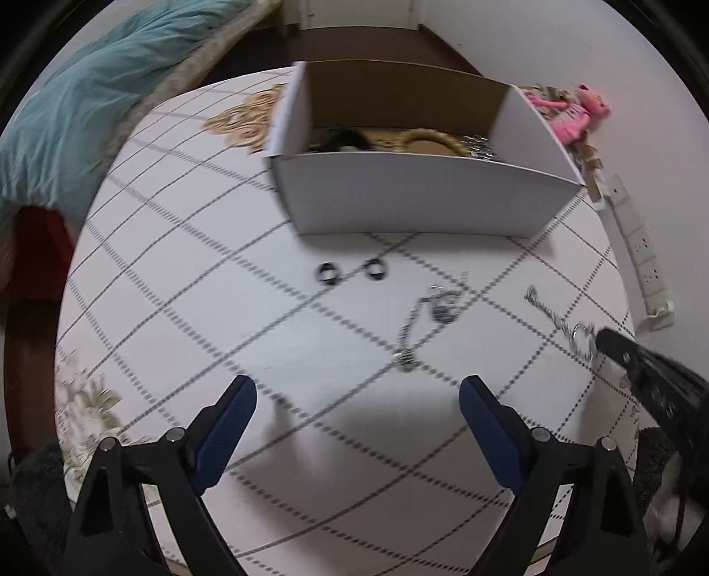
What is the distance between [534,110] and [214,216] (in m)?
0.26

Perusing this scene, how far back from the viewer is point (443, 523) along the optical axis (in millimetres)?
118

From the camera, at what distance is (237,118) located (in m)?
0.22

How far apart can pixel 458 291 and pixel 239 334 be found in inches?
5.42

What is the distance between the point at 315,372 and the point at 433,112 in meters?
0.23

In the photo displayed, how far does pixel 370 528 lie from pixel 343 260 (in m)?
0.17

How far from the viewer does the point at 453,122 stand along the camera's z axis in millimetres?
197

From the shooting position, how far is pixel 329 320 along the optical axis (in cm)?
15.6

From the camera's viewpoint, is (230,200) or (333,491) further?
(230,200)

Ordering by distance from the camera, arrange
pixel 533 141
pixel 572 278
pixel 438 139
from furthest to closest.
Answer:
pixel 438 139 → pixel 572 278 → pixel 533 141

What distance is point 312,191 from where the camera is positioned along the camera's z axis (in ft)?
0.43

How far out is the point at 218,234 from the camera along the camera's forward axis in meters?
0.17

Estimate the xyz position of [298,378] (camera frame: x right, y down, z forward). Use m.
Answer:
(-0.032, 0.043, 0.145)

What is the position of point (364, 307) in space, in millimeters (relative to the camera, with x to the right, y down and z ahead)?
(5, 4, 159)

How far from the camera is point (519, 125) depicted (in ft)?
0.51

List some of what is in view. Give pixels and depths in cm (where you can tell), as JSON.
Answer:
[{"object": "open white box", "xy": [421, 200], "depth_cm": 14.1}, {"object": "blanket", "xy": [84, 102]}, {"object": "thin silver chain", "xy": [444, 313]}, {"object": "white tablecloth", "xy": [186, 284], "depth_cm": 16.0}]

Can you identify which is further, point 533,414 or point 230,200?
point 230,200

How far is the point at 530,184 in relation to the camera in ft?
0.39
